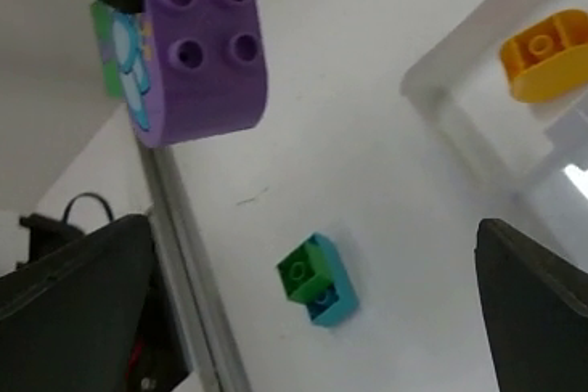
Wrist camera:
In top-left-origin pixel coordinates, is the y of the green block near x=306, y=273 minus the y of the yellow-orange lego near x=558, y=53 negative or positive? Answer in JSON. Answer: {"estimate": "positive"}
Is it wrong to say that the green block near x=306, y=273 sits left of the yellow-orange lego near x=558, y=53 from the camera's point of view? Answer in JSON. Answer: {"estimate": "no"}
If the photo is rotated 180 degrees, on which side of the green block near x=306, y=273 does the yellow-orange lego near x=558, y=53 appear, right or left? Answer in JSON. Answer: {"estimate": "left"}
